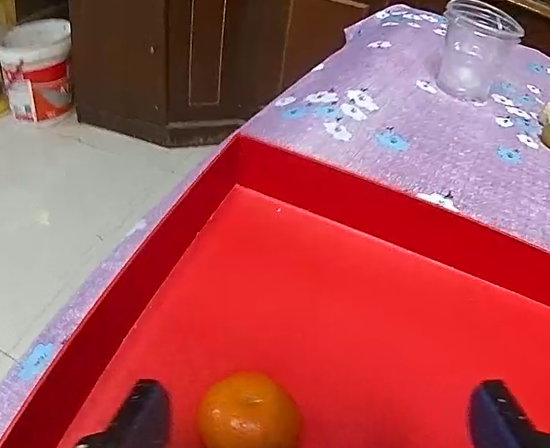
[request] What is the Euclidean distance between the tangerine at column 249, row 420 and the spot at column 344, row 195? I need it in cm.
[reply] Roughly 13.3 centimeters.
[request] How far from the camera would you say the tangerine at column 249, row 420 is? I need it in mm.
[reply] About 143 millimeters.
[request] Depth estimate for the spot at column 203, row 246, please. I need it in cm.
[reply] 22.7 centimeters or so.
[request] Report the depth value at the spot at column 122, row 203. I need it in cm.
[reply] Maybe 139.2 centimeters.
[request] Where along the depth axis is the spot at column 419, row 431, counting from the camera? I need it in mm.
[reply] About 173 millimeters from the camera.
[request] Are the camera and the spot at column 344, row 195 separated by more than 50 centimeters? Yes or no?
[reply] No
